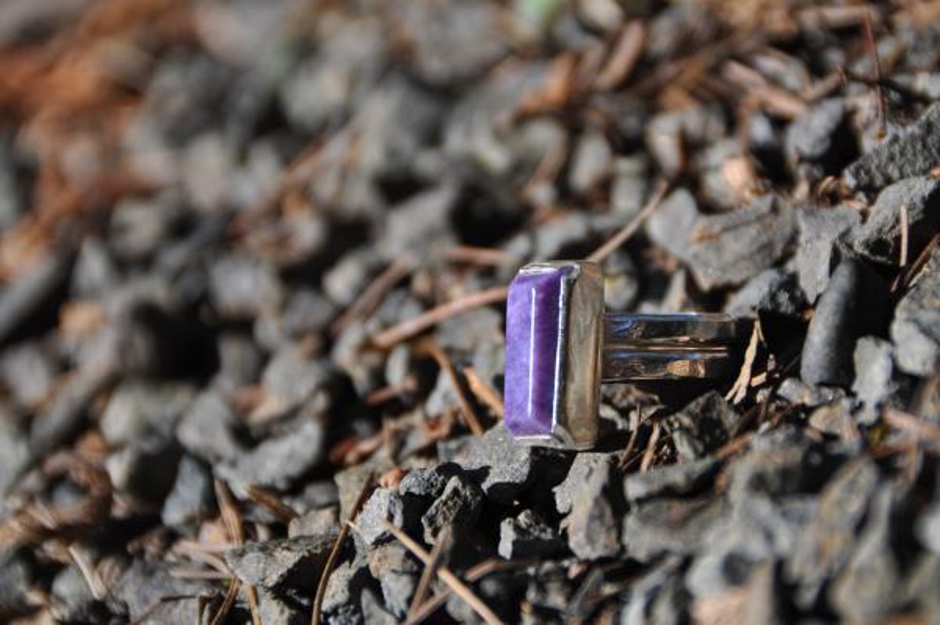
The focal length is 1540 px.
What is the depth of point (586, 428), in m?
0.155
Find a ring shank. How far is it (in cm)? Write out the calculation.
Pixel: (669, 345)
Edge pixels: (602, 350), (749, 331)
Span in pixels = sqrt((749 - 602)^2 + (350 - 331)^2) = 148 px
True span ≈ 1.6 cm
Depth = focal length * true span / span in pixels = 1540 * 1.6 / 148 = 16.6 cm
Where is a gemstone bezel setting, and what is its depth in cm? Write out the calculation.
Pixel: (566, 356)
Edge pixels: (552, 445), (561, 262)
Span in pixels = sqrt((561 - 552)^2 + (445 - 262)^2) = 183 px
True span ≈ 1.9 cm
Depth = focal length * true span / span in pixels = 1540 * 1.9 / 183 = 16.0 cm
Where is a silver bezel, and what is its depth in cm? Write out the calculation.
Pixel: (575, 356)
Edge pixels: (571, 448), (578, 260)
Span in pixels = sqrt((578 - 571)^2 + (448 - 260)^2) = 188 px
True span ≈ 1.9 cm
Depth = focal length * true span / span in pixels = 1540 * 1.9 / 188 = 15.6 cm
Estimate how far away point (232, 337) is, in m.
0.222
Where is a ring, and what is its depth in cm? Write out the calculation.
Pixel: (596, 351)
Edge pixels: (508, 361), (749, 329)
Span in pixels = sqrt((749 - 508)^2 + (361 - 329)^2) = 243 px
True span ≈ 2.5 cm
Depth = focal length * true span / span in pixels = 1540 * 2.5 / 243 = 15.8 cm
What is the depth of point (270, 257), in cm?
23.0
